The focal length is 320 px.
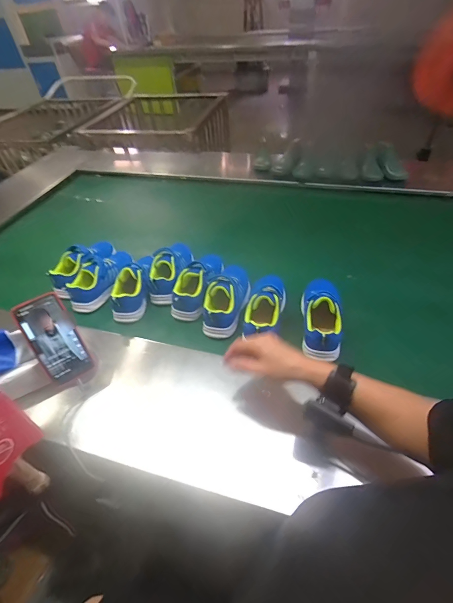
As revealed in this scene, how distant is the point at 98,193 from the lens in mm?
1219

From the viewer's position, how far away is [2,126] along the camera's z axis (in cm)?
186.9

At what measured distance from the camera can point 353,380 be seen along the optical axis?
1.461 ft

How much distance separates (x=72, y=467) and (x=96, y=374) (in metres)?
0.158

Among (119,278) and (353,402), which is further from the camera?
(119,278)

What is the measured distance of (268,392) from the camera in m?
0.574

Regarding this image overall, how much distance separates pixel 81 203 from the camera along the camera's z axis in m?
1.183

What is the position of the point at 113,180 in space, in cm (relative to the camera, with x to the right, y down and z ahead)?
(-45.4, -48.9, 128.7)

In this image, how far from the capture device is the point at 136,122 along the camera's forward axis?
2073 millimetres

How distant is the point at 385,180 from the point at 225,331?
2.547 feet

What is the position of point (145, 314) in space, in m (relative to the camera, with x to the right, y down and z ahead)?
(-0.195, 0.031, 0.769)

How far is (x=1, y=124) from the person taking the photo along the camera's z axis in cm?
186.4

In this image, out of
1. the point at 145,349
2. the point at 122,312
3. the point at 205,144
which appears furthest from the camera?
the point at 205,144

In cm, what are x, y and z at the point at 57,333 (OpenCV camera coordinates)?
(-30.3, 5.7, 57.2)

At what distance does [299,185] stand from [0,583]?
53.35 inches

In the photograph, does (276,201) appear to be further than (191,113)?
No

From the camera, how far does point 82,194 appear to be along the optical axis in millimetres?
1201

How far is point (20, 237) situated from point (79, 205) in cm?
23.1

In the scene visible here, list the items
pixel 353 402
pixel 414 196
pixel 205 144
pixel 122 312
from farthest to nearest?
pixel 205 144, pixel 414 196, pixel 122 312, pixel 353 402

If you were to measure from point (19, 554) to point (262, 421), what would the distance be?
67.4 cm

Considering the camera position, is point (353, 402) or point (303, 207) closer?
point (353, 402)

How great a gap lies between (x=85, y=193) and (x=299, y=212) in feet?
2.676

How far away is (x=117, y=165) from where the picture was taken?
4.599 feet
